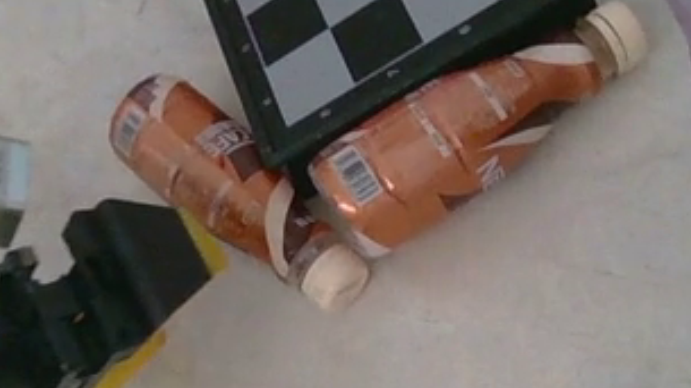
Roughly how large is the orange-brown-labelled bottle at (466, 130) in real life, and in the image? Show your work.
True size: about 16.4 cm
Edge pixels: (340, 212), (637, 20)
Apparent size = sqrt((637 - 340)^2 + (212 - 20)^2) = 354 px
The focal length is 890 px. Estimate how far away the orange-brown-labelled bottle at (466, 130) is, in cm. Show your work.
Distance = focal length * true size / apparent size = 890 * 16.4 / 354 = 41.2 cm
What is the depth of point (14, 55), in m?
0.636
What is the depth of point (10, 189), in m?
0.395
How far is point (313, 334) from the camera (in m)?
0.462
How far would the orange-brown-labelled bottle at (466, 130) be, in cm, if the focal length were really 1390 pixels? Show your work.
Distance = focal length * true size / apparent size = 1390 * 16.4 / 354 = 64.4 cm
